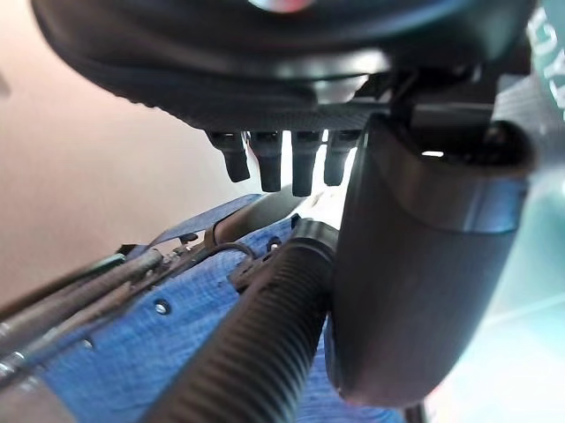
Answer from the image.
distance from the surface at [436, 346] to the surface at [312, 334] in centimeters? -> Looks like 2.8 centimetres.
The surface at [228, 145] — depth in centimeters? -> Approximately 15.1 centimetres.
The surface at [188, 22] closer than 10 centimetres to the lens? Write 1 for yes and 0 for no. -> 1
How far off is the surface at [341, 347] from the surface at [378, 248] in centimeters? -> About 3.4 centimetres apart.
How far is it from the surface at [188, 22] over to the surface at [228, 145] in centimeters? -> 10.9 centimetres
